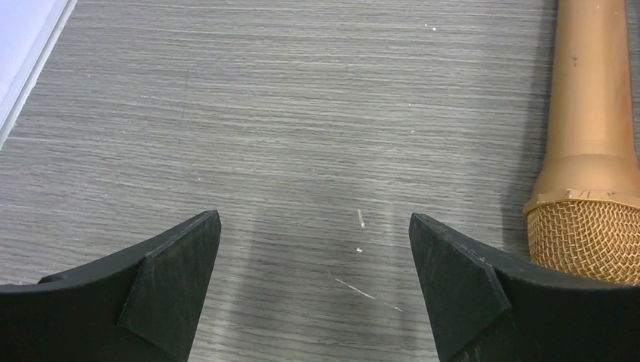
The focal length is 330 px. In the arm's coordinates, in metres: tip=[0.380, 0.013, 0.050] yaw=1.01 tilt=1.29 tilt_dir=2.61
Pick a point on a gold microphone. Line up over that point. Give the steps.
Gold microphone: pixel (592, 136)
Going straight down, the gripper lands at: (319, 240)
Gap right in the image: about 0.133 m
Gap up in the image: about 0.039 m
Image right, in the arm's axes = (cos(yaw), sin(yaw)) = (cos(1.01), sin(1.01)) = (0.532, 0.847)
Image up, in the arm's axes = (-sin(yaw), cos(yaw)) = (-0.847, 0.532)
Move = gap right * image right + gap up * image up = 0.133 * (0.532, 0.847) + 0.039 * (-0.847, 0.532) = (0.038, 0.133) m
New position = tip + move = (0.380, 0.013) + (0.038, 0.133) = (0.418, 0.146) m
Distance to move = sqrt(0.038^2 + 0.133^2) = 0.138 m
Lined up to begin with (within 0.02 m)? 0.138 >= 0.02, so no
